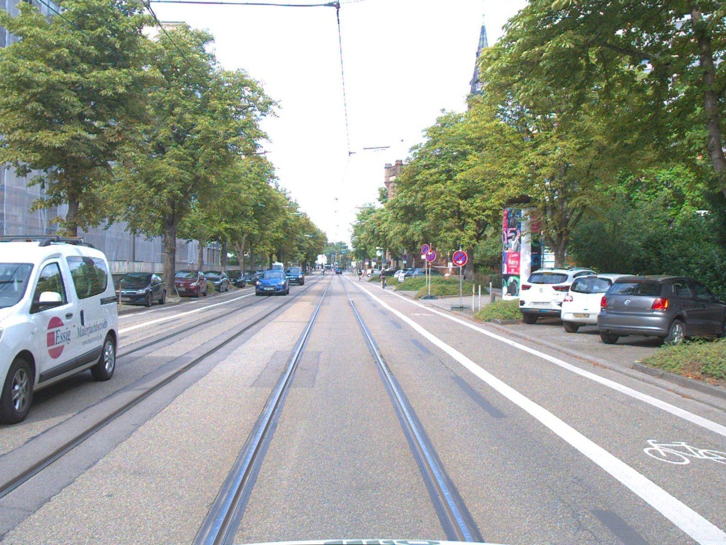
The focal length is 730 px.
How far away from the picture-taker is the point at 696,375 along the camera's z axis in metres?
10.6

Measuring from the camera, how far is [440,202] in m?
41.8

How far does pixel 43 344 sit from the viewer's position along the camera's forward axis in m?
7.57

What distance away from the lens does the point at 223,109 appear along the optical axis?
114ft

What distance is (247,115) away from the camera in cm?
3473

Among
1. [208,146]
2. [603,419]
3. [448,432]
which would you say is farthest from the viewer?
[208,146]

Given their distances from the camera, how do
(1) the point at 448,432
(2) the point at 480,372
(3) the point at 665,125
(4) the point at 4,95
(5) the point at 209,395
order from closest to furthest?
(1) the point at 448,432 → (5) the point at 209,395 → (2) the point at 480,372 → (3) the point at 665,125 → (4) the point at 4,95

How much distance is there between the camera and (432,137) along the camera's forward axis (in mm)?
44744

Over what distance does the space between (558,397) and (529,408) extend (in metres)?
1.12

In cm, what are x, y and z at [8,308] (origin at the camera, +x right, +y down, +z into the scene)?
(-369, 36, 753)

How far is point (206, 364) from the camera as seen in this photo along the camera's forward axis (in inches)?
460

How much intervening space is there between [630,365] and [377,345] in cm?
482

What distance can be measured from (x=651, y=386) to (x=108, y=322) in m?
7.57

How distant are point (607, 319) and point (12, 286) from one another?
38.8 feet

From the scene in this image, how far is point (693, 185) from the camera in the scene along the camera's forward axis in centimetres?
1829

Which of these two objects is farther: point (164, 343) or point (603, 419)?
point (164, 343)

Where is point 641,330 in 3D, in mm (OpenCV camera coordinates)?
(5748, 1142, 15299)

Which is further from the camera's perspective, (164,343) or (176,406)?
(164,343)

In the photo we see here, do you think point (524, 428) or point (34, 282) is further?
point (34, 282)

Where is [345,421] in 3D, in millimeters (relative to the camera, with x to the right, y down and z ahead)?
(-183, 1435, 7415)

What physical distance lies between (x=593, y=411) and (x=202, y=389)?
4688mm

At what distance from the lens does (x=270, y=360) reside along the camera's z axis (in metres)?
12.3

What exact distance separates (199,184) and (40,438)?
118ft
